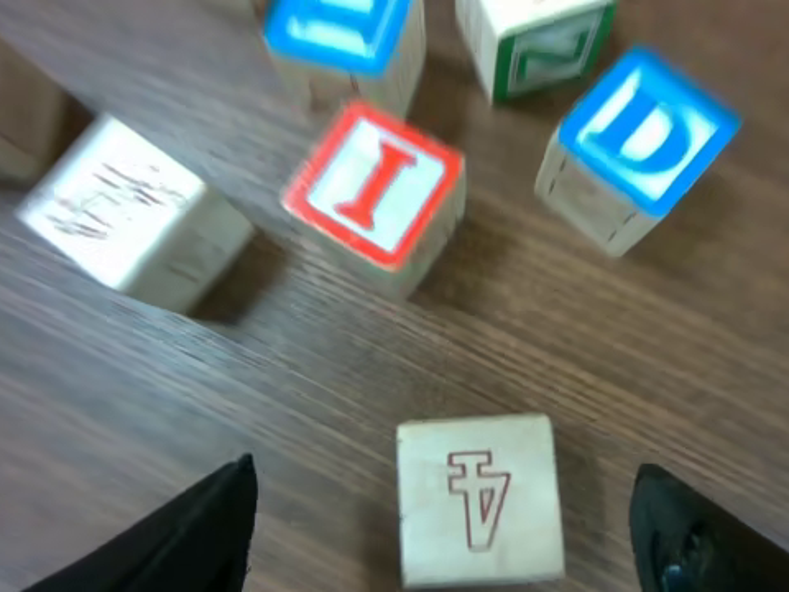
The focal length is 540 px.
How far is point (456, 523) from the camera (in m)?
0.093
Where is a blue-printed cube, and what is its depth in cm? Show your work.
Location: (640, 138)
Opposite edges: (572, 223), (686, 80)
Size in pixels = sqrt((686 - 572)^2 + (223 - 80)^2) = 183 px
Actual size: about 4.1 cm
Distance from the camera = focal length * actual size / size in pixels = 540 * 4.1 / 183 = 12.1 cm
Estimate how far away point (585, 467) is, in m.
0.130
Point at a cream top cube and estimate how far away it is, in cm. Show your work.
Location: (117, 191)
Opposite edges: (69, 256), (154, 147)
Size in pixels = sqrt((154 - 69)^2 + (256 - 147)^2) = 138 px
Actual size: about 2.9 cm
Distance from the camera = focal length * actual size / size in pixels = 540 * 2.9 / 138 = 11.3 cm
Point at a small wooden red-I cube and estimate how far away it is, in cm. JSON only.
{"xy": [377, 189], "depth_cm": 11.4}
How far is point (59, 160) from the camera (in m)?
0.149
